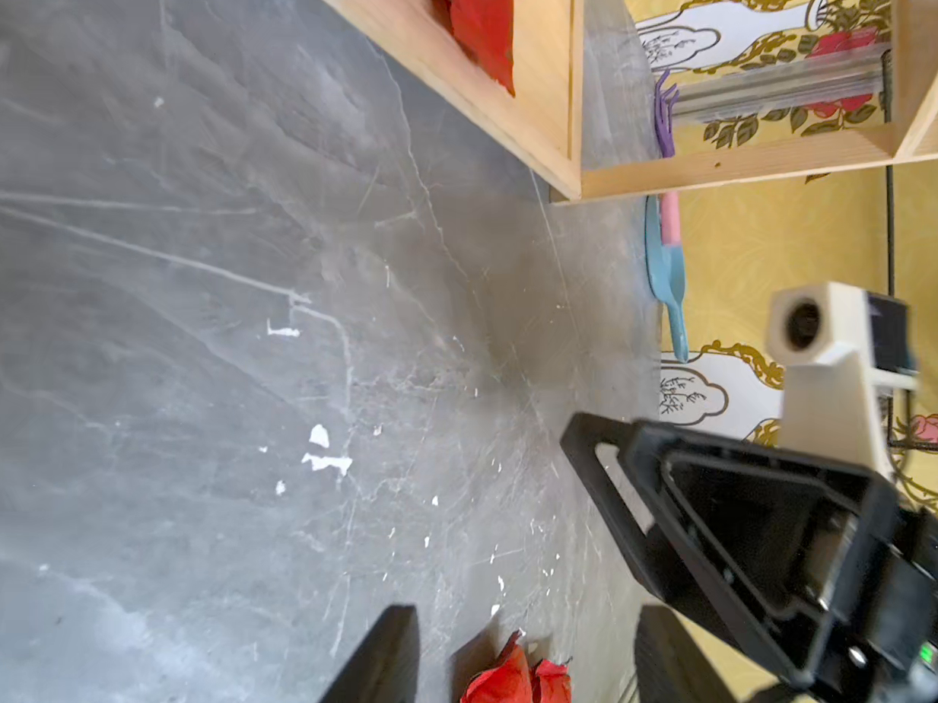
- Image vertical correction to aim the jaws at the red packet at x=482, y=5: Up.
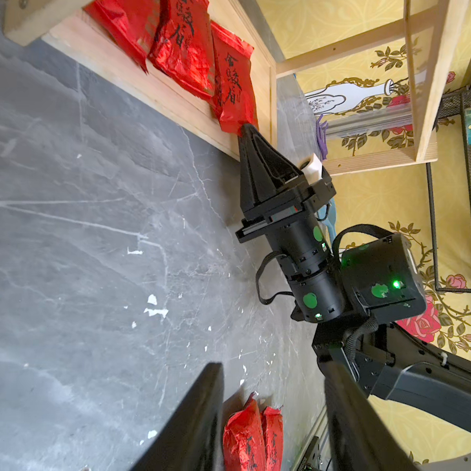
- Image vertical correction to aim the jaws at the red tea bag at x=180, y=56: Up.
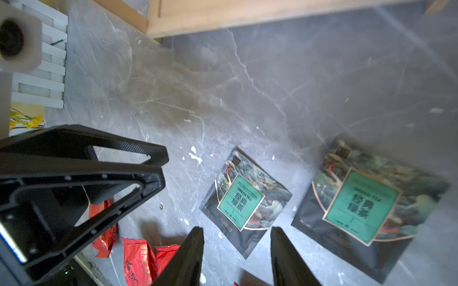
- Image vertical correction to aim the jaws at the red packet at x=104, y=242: Down.
